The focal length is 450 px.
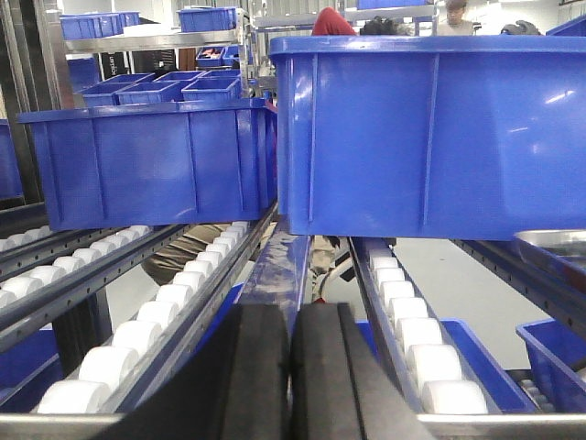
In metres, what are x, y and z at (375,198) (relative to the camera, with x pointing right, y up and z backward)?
(0.087, 0.001, -0.423)

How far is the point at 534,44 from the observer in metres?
0.362

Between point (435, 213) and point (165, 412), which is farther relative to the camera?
point (435, 213)

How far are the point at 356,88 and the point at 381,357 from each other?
219mm

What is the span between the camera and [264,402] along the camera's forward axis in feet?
0.237

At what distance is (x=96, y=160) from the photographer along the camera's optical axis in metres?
0.640

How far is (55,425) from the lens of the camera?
183 mm

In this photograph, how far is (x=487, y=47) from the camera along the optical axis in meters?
0.374

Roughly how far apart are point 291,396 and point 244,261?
485 mm

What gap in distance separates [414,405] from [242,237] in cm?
37.5

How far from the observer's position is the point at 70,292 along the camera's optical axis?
1.435 feet

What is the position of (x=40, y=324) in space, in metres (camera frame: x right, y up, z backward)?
(-0.203, -0.105, -0.386)

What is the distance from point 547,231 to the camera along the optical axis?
396 millimetres

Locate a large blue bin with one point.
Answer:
(430, 137)

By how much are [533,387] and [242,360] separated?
3.388 feet

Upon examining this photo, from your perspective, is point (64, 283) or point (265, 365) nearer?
point (265, 365)

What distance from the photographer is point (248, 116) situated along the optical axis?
0.595 metres

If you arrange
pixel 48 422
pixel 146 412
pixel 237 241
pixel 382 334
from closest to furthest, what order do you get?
pixel 146 412, pixel 48 422, pixel 382 334, pixel 237 241
